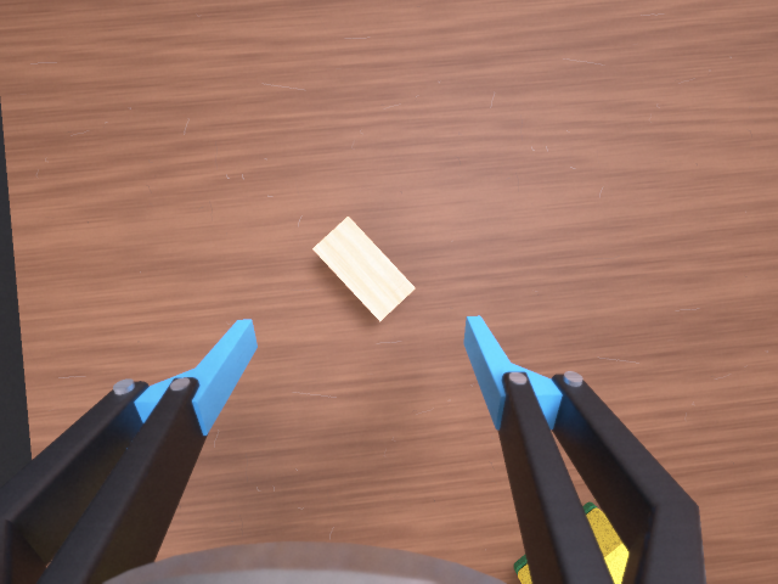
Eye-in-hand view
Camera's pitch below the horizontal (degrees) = 88
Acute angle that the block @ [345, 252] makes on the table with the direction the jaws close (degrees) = 48
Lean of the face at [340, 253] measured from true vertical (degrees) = 90
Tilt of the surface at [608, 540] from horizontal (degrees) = 90
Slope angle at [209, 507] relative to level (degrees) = 0
